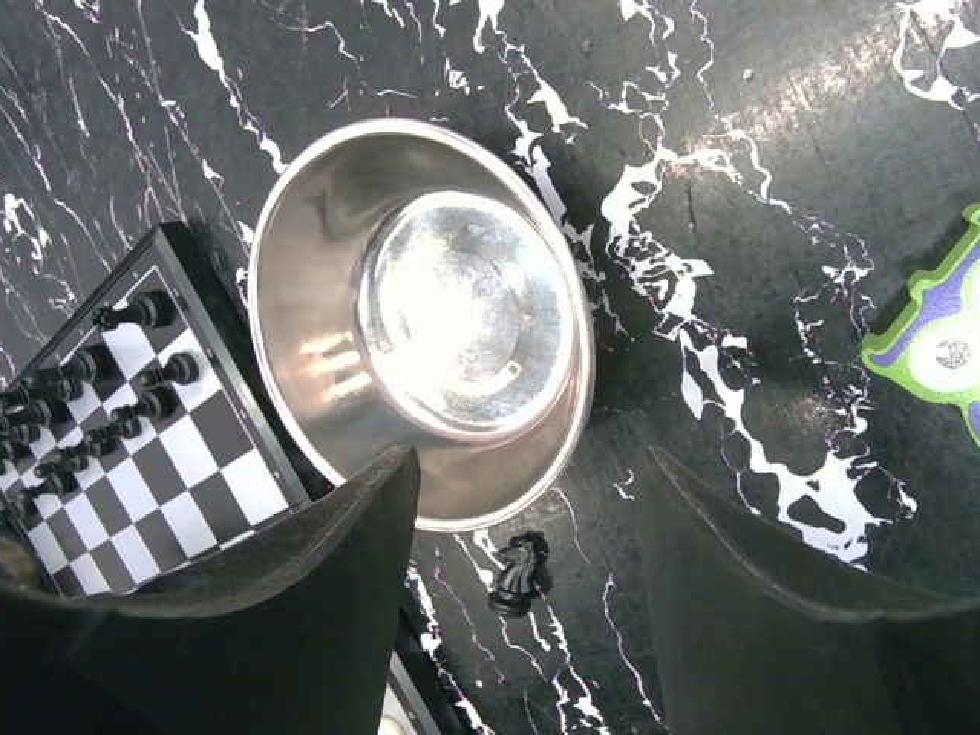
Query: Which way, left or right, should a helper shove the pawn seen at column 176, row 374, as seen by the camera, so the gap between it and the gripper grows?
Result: Left
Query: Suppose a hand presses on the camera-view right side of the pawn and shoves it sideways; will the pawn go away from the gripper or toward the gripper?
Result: Away from the gripper
